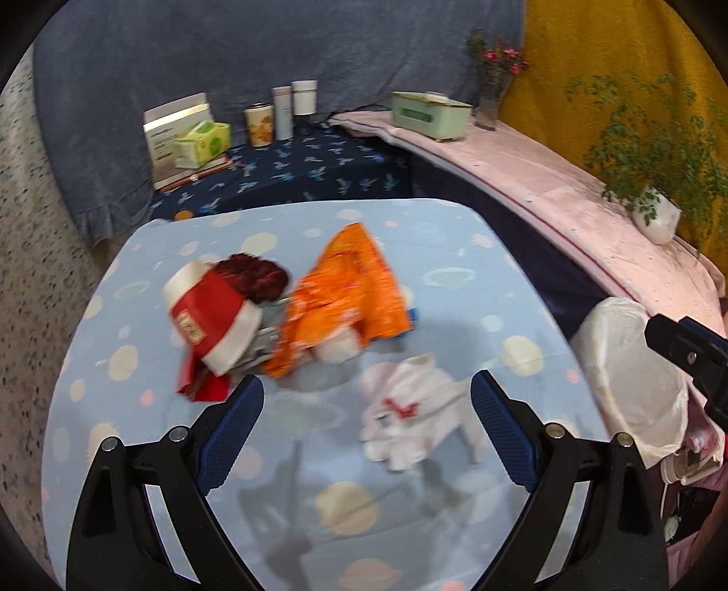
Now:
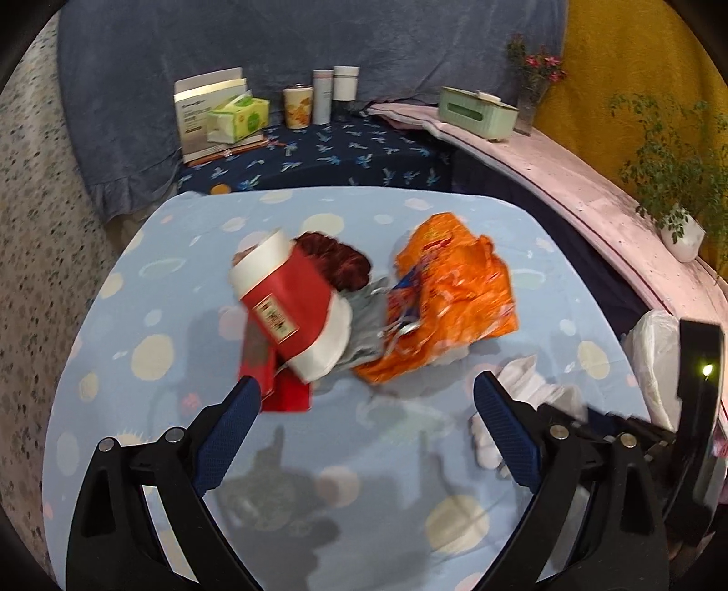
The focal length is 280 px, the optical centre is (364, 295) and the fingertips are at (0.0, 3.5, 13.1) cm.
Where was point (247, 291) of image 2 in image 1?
[171, 307]
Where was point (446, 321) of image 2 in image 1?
[299, 326]
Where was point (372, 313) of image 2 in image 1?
[277, 319]
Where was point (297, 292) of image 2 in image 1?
[207, 306]
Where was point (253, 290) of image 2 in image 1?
[175, 307]
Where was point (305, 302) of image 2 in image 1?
[214, 313]
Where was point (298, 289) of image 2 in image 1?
[209, 303]
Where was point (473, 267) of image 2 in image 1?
[337, 276]
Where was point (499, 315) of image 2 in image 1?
[347, 318]
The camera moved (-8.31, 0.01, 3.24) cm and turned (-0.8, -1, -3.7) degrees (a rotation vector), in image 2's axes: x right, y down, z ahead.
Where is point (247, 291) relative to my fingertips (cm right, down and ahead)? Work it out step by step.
In image 1: (171, 307)
Lens distortion: too large to triangulate
Estimated depth ≈ 15.8 cm
Right of the camera ≈ -7.1 cm
Down from the camera ≈ -0.2 cm
Offset = (right, down, depth) − fingertips = (-7.1, -0.2, 15.8) − (0.0, 3.5, 13.1) = (-7.1, -3.7, 2.7) cm
Would closing now pinch that exact spot? no
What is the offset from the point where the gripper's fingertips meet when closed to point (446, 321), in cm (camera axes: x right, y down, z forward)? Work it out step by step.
In image 1: (299, 326)
Lens distortion: small
Without the rotation = (299, 326) rotated by (0.8, 1, 3.7) degrees = (302, 318)
Shift in x = 302 − 446 = -144 px
Pixels from centre = 302 − 364 = -62 px
Depth = (focal length × move right − pixels from centre × move ahead) / shift = (280 × (-8.31) − (-62) × 3.24) / (-144) = (-2326.8 − (-200.88)) / (-144) = -2125.92 / (-144) = 14.8 cm
Right of the camera = (x − centre x) × depth / focal length = (446 − 364) × 14.8 / 280 = 4.3 cm
Down from the camera = (y − centre y) × depth / focal length = (321 − 295) × 14.8 / 280 = 1.4 cm
Offset = (right, down, depth) − fingertips = (4.3, 1.4, 14.8) − (0.0, 3.5, 13.1) = (4.3, -2.1, 1.7) cm
Would closing now pinch that exact spot? no
